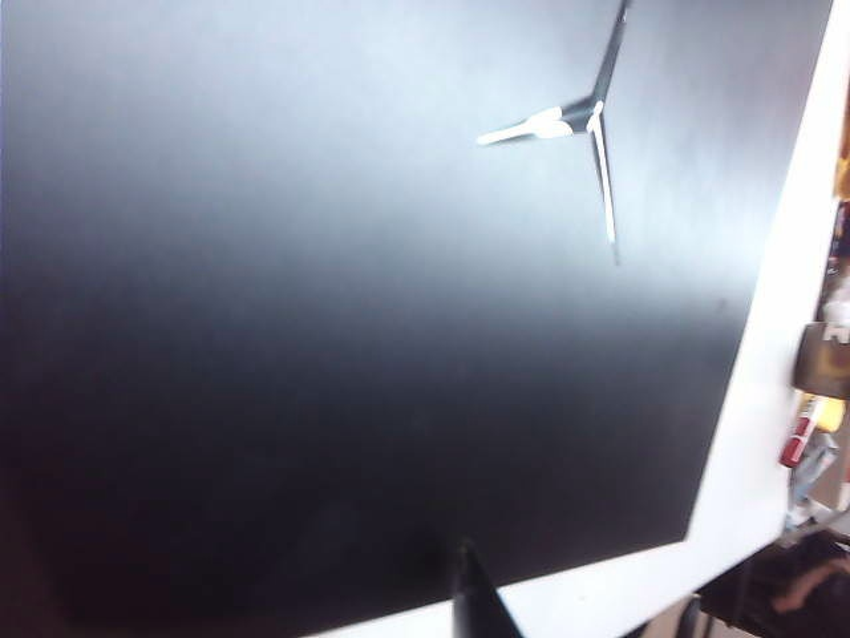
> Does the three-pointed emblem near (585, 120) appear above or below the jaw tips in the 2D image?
Above
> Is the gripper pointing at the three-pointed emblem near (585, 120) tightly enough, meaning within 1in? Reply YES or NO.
NO
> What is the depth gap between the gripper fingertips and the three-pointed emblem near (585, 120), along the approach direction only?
Approx. 2.3in
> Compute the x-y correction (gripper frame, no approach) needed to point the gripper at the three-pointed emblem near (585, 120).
Right 1.5in, then up 2.2in
